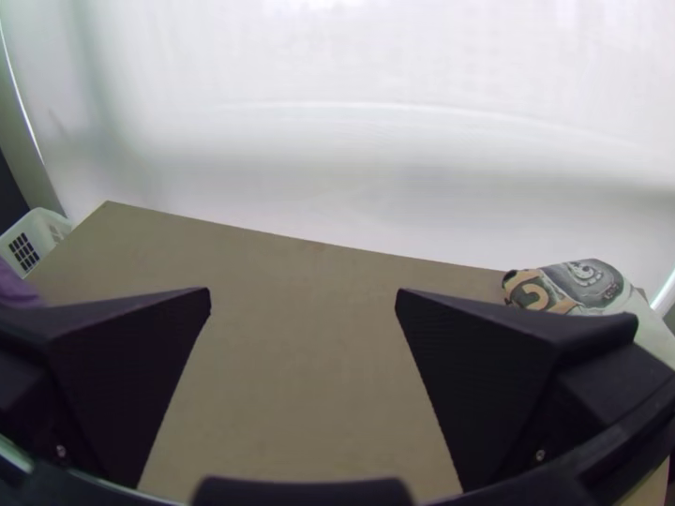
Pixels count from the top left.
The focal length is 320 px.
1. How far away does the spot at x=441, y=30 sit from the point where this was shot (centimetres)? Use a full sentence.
From the viewpoint of this photo, the spot at x=441, y=30 is 31.7cm away.
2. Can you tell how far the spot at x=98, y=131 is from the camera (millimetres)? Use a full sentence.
In this image, the depth of the spot at x=98, y=131 is roughly 573mm.
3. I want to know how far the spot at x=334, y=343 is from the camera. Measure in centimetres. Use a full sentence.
In this image, the depth of the spot at x=334, y=343 is roughly 39.2cm.
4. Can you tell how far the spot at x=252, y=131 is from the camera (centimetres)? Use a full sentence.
The spot at x=252, y=131 sits 49.1cm from the camera.
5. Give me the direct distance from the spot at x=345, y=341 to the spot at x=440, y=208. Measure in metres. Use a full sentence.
Going straight from the spot at x=345, y=341 to the spot at x=440, y=208 covers 0.259m.
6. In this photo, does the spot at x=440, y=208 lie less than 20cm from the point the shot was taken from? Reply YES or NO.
NO
